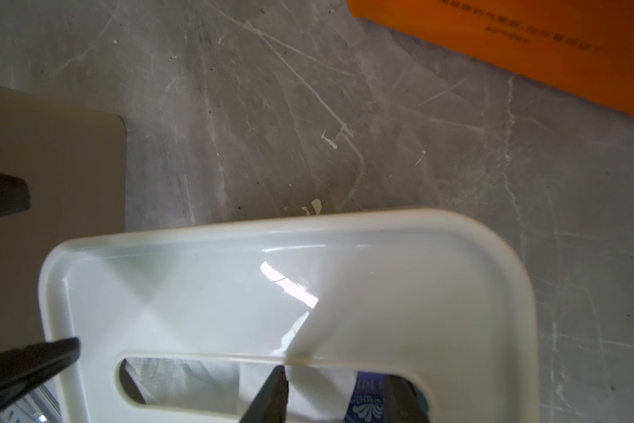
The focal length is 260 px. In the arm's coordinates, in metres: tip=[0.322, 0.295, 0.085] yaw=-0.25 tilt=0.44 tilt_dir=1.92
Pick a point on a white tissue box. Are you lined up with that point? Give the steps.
White tissue box: pixel (232, 288)
Spot straight below the gripper: (335, 368)
Error right in the image ≈ -0.043 m
Error up in the image ≈ 0.027 m
Image right, in the arm's axes = (cos(yaw), sin(yaw)) = (cos(-0.25), sin(-0.25)) = (0.969, -0.247)
Image up, in the arm's axes = (-sin(yaw), cos(yaw)) = (0.247, 0.969)
Move = error right * image right + error up * image up = -0.043 * (0.969, -0.247) + 0.027 * (0.247, 0.969) = (-0.035, 0.037) m
Target = tip + move = (0.322, 0.295) + (-0.035, 0.037) = (0.287, 0.332) m
Length of the move = sqrt((-0.035)^2 + 0.037^2) = 0.051 m
Lined up (within 0.02 m)? 0.051 >= 0.02, so no
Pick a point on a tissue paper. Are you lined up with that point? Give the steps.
Tissue paper: pixel (317, 393)
Spot straight below the gripper: (335, 368)
Error right in the image ≈ -0.009 m
Error up in the image ≈ -0.013 m
Image right, in the arm's axes = (cos(yaw), sin(yaw)) = (cos(-0.25), sin(-0.25)) = (0.969, -0.247)
Image up, in the arm's axes = (-sin(yaw), cos(yaw)) = (0.247, 0.969)
Move = error right * image right + error up * image up = -0.009 * (0.969, -0.247) + (-0.013) * (0.247, 0.969) = (-0.012, -0.010) m
Target = tip + move = (0.322, 0.295) + (-0.012, -0.010) = (0.310, 0.285) m
Length of the move = sqrt((-0.012)^2 + (-0.010)^2) = 0.016 m
Lined up (within 0.02 m)? 0.016 < 0.02, so yes
